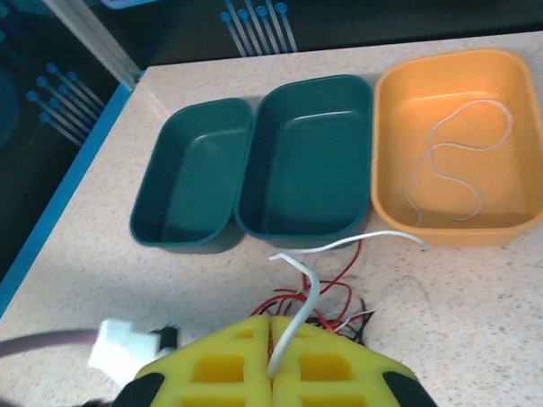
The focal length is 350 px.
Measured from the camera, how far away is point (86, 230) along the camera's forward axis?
0.612 m

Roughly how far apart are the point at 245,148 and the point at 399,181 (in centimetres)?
20.5

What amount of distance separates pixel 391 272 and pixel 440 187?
0.389ft

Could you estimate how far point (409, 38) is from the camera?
558mm

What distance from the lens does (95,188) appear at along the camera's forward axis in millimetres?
660

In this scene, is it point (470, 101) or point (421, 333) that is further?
point (470, 101)

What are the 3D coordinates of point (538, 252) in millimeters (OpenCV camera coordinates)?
(271, 50, 357)

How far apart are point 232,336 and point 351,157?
43.5cm

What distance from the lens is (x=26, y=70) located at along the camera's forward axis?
64.9cm

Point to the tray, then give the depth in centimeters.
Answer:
[481, 230], 32.3 centimeters

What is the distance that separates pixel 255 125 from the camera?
1.619 feet

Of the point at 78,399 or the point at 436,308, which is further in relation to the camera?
the point at 78,399

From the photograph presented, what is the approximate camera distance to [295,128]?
547 mm

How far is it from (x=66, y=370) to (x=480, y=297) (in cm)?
53.7

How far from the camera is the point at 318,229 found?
0.452 meters

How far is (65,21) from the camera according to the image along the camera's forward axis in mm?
700

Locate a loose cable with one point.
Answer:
[431,149]

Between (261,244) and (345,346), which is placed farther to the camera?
(261,244)

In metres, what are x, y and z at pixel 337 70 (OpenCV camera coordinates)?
(0.110, -0.221, 0.582)
